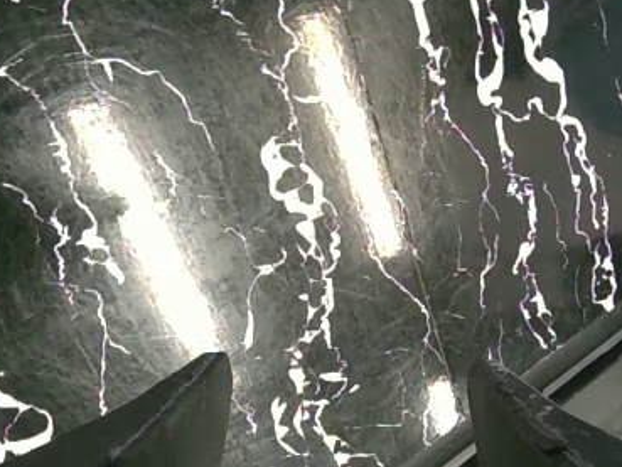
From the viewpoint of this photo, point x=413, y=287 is 14.0 inches away.
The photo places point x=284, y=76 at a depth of 11.9 inches.
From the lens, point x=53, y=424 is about 10.9 inches away.
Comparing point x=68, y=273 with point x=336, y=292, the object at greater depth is point x=336, y=292.
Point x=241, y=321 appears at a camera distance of 12.2 inches.
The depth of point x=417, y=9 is 13.0 inches.
